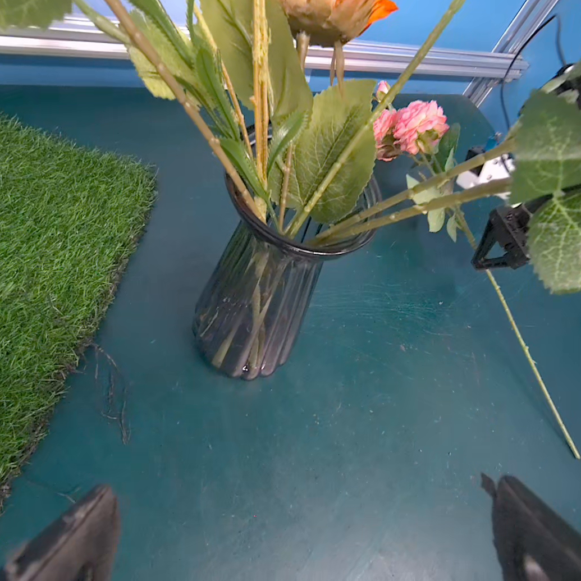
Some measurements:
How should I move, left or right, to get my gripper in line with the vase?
left
